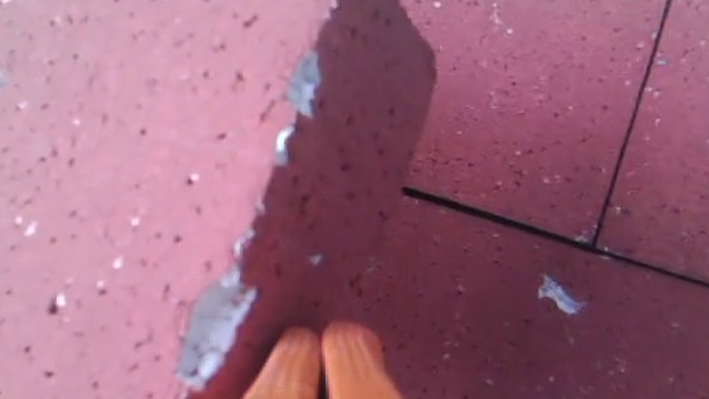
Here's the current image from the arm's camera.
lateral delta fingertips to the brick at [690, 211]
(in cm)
right by 13.1 centimetres
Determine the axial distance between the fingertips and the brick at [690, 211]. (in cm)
~12.3 centimetres
